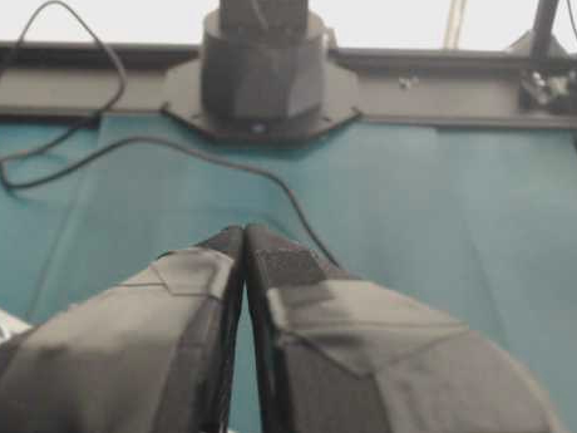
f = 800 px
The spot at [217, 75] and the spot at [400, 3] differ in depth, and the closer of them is the spot at [217, 75].
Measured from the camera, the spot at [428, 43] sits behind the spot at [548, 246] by 0.882 meters.
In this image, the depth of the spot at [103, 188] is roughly 0.681 meters.
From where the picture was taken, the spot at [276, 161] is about 0.728 meters away.
